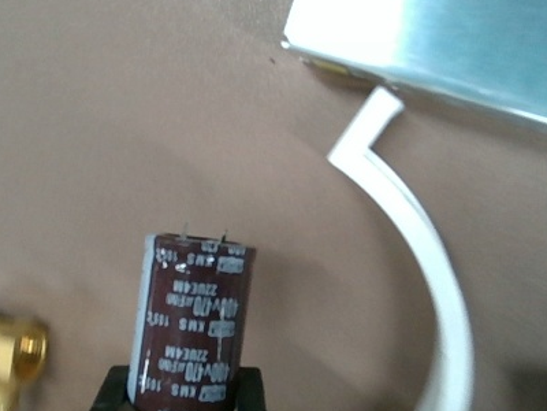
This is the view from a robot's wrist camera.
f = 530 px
Which is farther away in this picture, the spot at pixel <90, 348> or the spot at pixel <546, 165>? Return JSON.
Answer:
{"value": "spot at pixel <90, 348>"}
Does the spot at pixel <37, 77> fall at a range of less than 0.4 m from the camera? Return JSON.
Answer:
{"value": true}
How far is the spot at pixel <546, 165> located from the spot at pixel <409, 148>? (in meters) Return JSON.
Answer:
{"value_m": 0.040}
Length of the straight line joining the spot at pixel <108, 333> and the spot at pixel <90, 348>? (in meters) Return JSON.
Answer:
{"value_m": 0.011}
